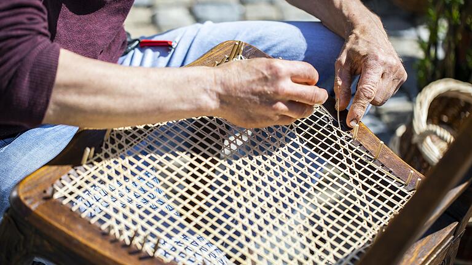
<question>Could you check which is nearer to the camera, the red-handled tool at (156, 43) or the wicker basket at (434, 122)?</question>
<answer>red-handled tool</answer>
